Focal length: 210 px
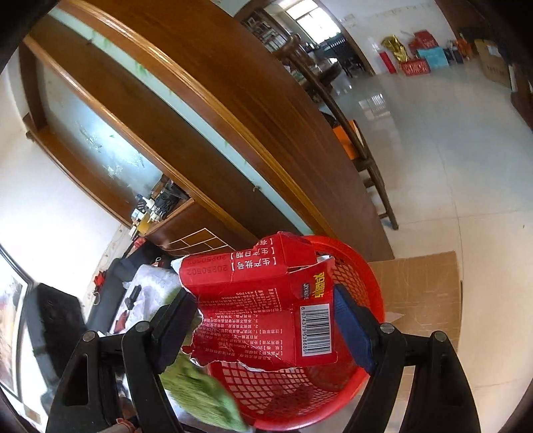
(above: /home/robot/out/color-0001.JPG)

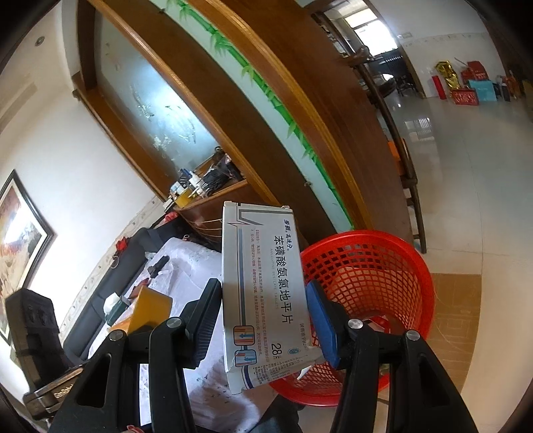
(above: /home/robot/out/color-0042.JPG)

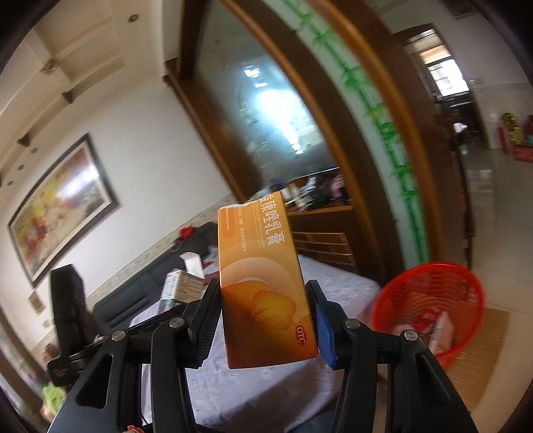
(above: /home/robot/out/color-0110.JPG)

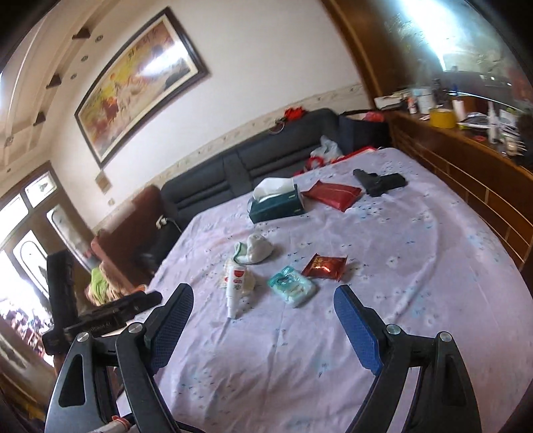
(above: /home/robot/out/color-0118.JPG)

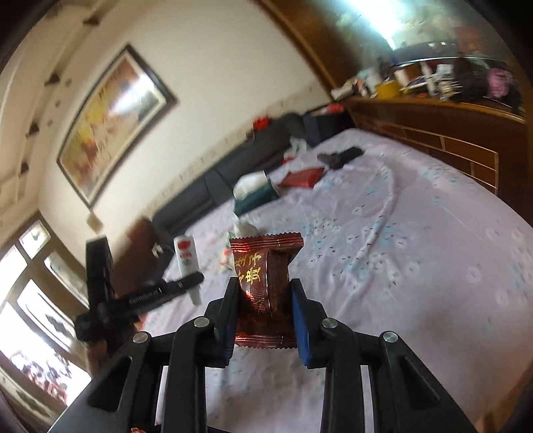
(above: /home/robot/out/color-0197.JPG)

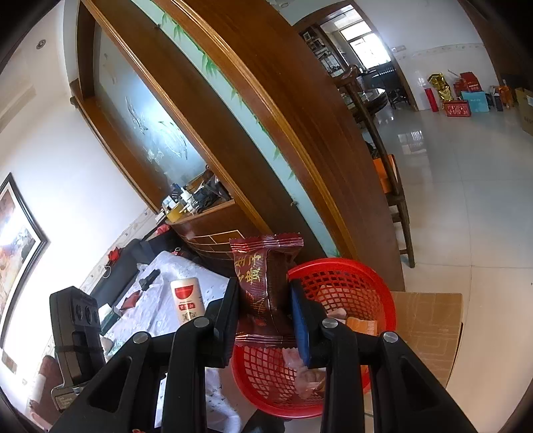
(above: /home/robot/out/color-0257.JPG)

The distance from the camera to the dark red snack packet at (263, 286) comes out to 3.9 in.
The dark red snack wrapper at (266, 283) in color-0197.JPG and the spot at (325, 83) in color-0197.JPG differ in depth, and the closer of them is the dark red snack wrapper at (266, 283) in color-0197.JPG.
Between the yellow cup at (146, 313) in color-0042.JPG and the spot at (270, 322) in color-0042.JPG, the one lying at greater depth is the yellow cup at (146, 313) in color-0042.JPG.
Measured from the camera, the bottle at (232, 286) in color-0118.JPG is 13.9 in away.
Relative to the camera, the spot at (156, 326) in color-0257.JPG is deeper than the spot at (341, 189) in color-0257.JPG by 3.8 in.
